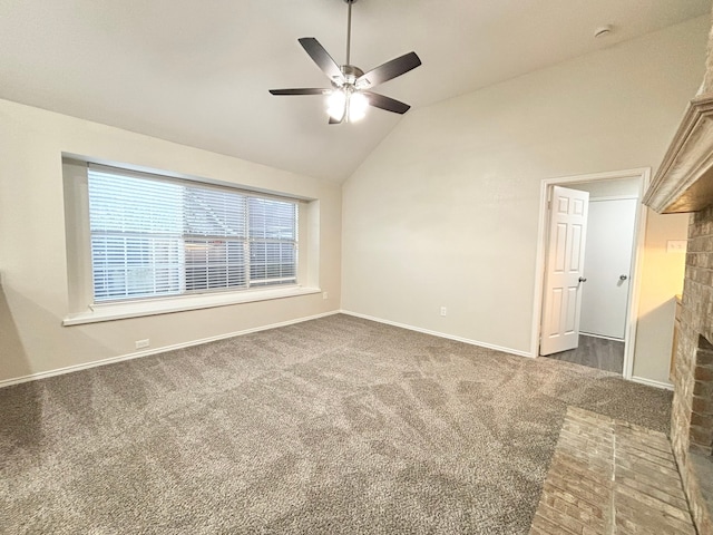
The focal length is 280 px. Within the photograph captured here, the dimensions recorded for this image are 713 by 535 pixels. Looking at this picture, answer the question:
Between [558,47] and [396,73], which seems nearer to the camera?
[396,73]

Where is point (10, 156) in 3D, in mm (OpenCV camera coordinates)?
(-2922, -937, 2404)

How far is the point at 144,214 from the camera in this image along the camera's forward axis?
11.3 ft

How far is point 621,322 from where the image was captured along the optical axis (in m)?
4.13

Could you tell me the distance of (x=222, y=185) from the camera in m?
4.04

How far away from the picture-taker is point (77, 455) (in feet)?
5.49

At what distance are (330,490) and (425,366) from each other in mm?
1792

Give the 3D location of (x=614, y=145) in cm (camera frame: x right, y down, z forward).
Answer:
(249, -118, 275)

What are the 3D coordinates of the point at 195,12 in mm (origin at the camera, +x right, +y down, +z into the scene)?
(-1230, -1945, 2174)

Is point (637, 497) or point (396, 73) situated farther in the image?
point (396, 73)

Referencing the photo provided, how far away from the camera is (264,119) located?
11.2 ft

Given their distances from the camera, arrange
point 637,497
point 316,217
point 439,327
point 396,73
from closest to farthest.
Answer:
1. point 637,497
2. point 396,73
3. point 439,327
4. point 316,217

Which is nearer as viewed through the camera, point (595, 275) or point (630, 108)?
point (630, 108)

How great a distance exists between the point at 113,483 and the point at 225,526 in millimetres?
725

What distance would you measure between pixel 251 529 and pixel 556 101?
4.28 meters

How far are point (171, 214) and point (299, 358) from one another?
2.48 meters

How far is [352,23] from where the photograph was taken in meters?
2.47

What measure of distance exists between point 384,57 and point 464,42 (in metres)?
0.76

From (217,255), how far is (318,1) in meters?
3.21

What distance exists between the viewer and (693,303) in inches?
62.0

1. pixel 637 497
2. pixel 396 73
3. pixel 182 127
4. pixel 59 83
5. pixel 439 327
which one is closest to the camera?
pixel 637 497

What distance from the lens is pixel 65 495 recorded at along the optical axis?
140 cm

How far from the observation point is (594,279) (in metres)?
4.35
